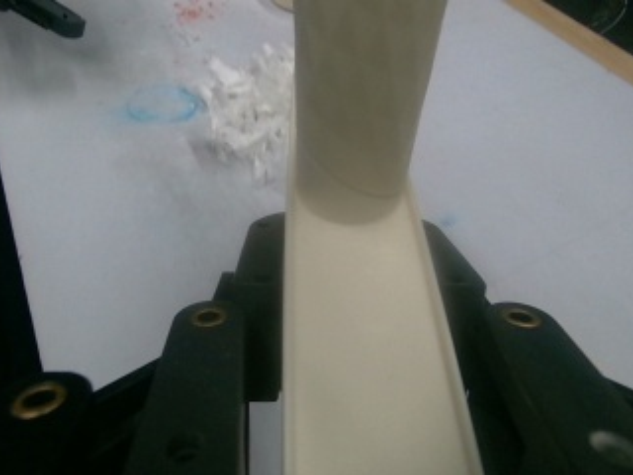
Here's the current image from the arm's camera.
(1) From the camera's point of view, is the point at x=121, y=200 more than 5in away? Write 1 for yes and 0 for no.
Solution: 1
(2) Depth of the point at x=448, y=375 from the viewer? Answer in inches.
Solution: Around 2.8in.
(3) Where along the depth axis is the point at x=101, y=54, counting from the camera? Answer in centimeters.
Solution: Roughly 32.8cm.
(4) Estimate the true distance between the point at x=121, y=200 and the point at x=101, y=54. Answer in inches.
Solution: Straight line: 6.2in.
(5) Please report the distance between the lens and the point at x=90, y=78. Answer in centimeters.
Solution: 30.8cm from the camera.
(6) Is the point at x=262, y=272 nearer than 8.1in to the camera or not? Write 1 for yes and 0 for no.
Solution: 1
